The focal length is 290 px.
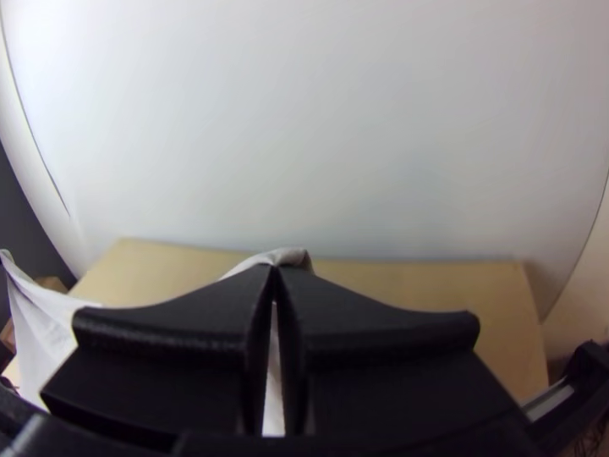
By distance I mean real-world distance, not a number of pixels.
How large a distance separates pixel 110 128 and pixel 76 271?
1.205m

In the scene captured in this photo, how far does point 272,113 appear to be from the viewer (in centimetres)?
51.5

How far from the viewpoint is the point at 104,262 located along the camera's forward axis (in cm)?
79.1

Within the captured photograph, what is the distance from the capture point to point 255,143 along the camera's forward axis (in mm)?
563

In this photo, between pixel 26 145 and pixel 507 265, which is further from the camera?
pixel 26 145

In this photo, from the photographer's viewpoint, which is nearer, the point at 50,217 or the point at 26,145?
the point at 26,145

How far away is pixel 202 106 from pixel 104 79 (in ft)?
1.036

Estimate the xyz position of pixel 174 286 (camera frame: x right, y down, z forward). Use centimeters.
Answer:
(-32.2, 15.4, 67.3)

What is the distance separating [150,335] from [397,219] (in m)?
0.600

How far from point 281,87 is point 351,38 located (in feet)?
0.515

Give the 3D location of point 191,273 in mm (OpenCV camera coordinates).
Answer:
(-287, 122, 706)

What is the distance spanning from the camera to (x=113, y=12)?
411 millimetres

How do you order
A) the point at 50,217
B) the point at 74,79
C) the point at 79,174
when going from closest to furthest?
the point at 74,79, the point at 79,174, the point at 50,217

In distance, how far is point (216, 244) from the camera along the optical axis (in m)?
0.774

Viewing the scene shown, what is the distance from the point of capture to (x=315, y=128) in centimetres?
51.7

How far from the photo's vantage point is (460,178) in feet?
1.661

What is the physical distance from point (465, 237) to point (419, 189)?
0.560ft

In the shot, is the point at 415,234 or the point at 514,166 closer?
the point at 514,166

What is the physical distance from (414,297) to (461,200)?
0.707 feet

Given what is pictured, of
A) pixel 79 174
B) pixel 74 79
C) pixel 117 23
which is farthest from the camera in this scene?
pixel 79 174

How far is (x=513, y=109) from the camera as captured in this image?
1.302ft

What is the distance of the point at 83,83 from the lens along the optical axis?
0.549m

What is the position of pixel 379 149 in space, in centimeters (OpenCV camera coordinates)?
(14.1, -14.3, 51.3)
